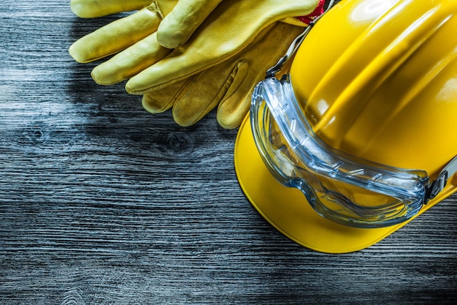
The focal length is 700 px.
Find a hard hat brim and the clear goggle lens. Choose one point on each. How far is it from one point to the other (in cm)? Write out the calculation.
Hard hat brim: at (296, 206), depth ≈ 61.9 cm
Clear goggle lens: at (329, 166), depth ≈ 52.5 cm
Difference across the image ≈ 4.1 cm
Depth difference = 61.9 − 52.5 = 9.4 cm
Total distance = √(difference across the image² + depth difference²) = √(4.1² + 9.4²) = 10.3 cm
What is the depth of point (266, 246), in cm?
64.8
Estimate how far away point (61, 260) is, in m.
0.64
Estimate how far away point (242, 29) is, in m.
0.60
